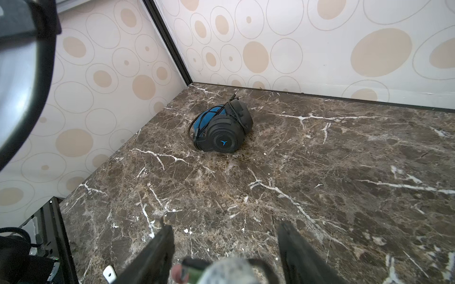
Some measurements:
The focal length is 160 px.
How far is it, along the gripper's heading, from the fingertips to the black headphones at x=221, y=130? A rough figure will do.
Approximately 0.30 metres.
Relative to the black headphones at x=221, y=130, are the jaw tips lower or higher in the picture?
Lower.
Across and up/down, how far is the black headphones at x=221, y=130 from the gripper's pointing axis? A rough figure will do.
Left 0.01 metres, down 0.07 metres.
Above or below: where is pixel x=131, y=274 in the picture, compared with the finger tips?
Below.
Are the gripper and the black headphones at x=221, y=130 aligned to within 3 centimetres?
Nope.
